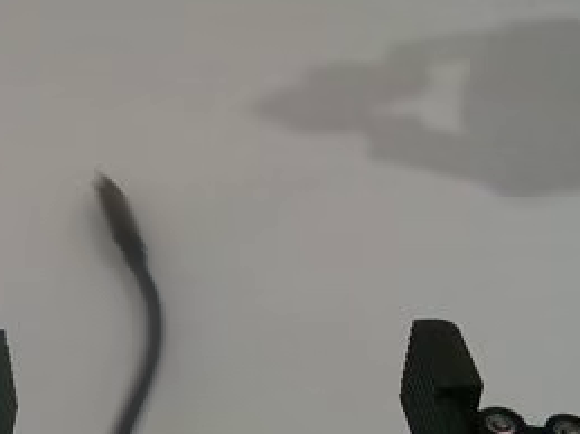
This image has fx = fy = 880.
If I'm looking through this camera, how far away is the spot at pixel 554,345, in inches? 9.4 in, roughly.
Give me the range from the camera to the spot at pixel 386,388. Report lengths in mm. 235 mm or so.
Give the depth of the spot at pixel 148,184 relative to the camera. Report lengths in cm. Depth: 31.2 cm.
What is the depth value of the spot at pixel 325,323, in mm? That's 254 mm.
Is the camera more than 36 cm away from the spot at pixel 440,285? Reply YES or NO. NO.
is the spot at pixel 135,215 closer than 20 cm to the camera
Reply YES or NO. NO.
